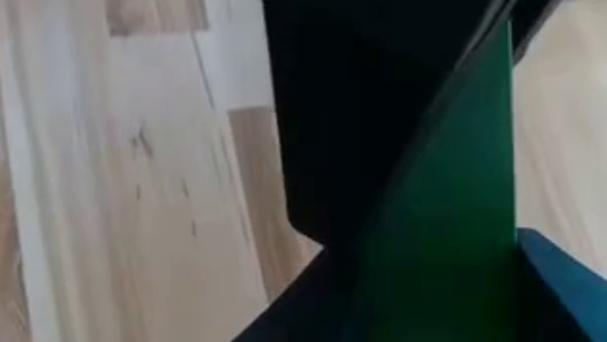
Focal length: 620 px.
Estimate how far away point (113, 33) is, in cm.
27.2
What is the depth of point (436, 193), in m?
0.095
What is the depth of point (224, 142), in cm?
27.6
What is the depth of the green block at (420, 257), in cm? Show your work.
True span ≈ 2.3 cm
Opposite edges: (363, 258), (512, 256)
Span in the image = sqrt((512 - 363)^2 + (258 - 256)^2) = 149 px
Depth = focal length * true span / span in the image = 620 * 2.3 / 149 = 9.6 cm
